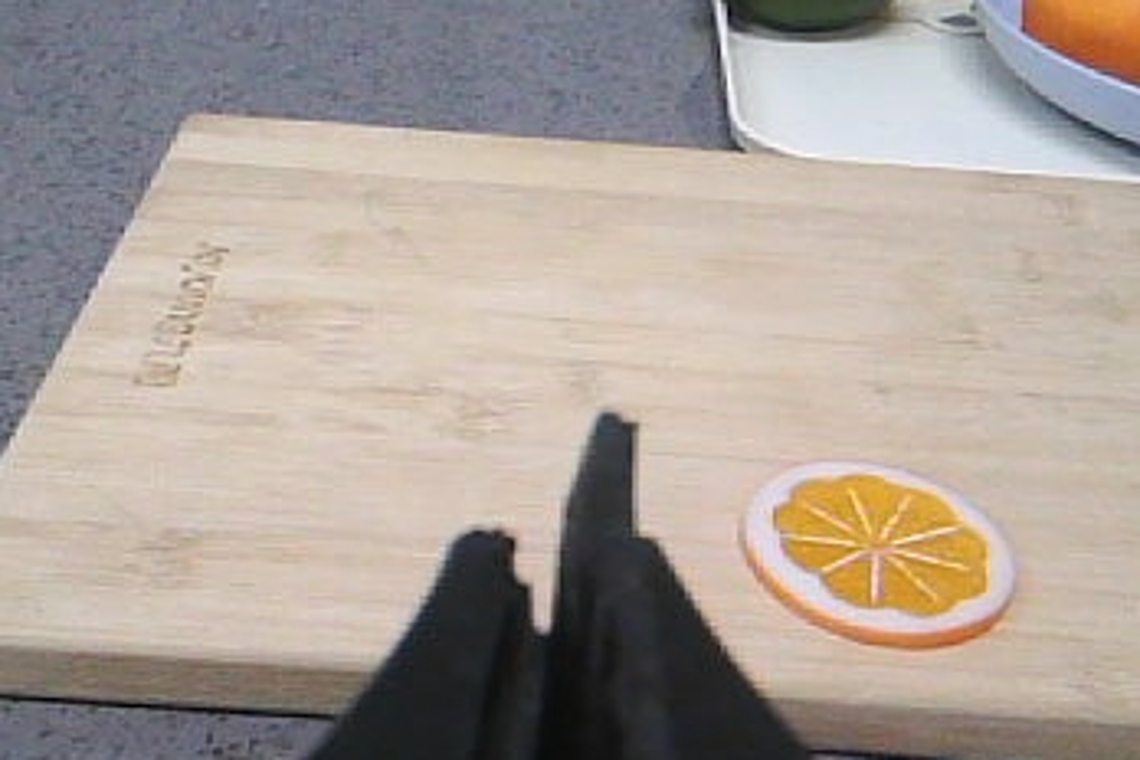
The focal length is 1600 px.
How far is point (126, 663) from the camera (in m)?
0.312
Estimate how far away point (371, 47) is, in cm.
61.1
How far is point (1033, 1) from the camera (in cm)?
58.6
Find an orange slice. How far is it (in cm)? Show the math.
Position in the image: (873, 551)
Edges: (749, 511), (1006, 597)
Apparent span = √((1006 − 749)² + (597 − 511)²) = 271 px
Physical span ≈ 5.6 cm
Distance = focal length × physical span / apparent span = 1600 × 5.6 / 271 = 33.1 cm
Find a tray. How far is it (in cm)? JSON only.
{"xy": [902, 93], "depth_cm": 60.5}
